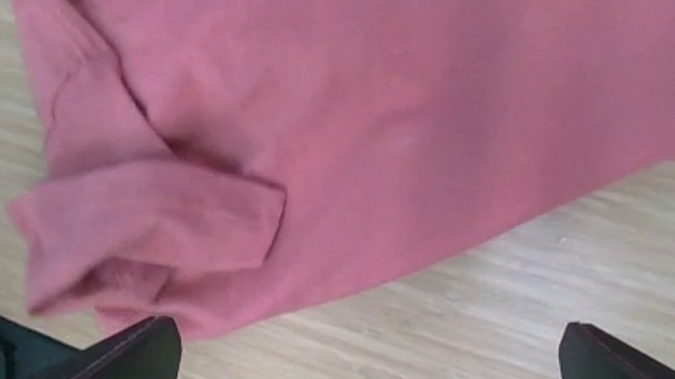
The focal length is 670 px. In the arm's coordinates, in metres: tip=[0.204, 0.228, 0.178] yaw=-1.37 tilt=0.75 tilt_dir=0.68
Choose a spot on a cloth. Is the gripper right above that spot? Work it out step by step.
Cloth: pixel (318, 69)
Spot straight below the gripper: (510, 230)
Error right in the picture ≈ -0.092 m
Error up in the picture ≈ 0.068 m
Picture right, in the arm's axes = (cos(yaw), sin(yaw)) = (cos(-1.37), sin(-1.37)) = (0.199, -0.980)
Picture up, in the arm's axes = (-sin(yaw), cos(yaw)) = (0.980, 0.199)
Move = error right · picture right + error up · picture up = -0.092 · (0.199, -0.980) + 0.068 · (0.980, 0.199) = (0.048, 0.104) m
Target = tip + move = (0.204, 0.228) + (0.048, 0.104) = (0.252, 0.332) m
Length of the move = √(0.048² + 0.104²) = 0.115 m
Lined up (within 0.02 m)? 0.115 ≥ 0.02, so no
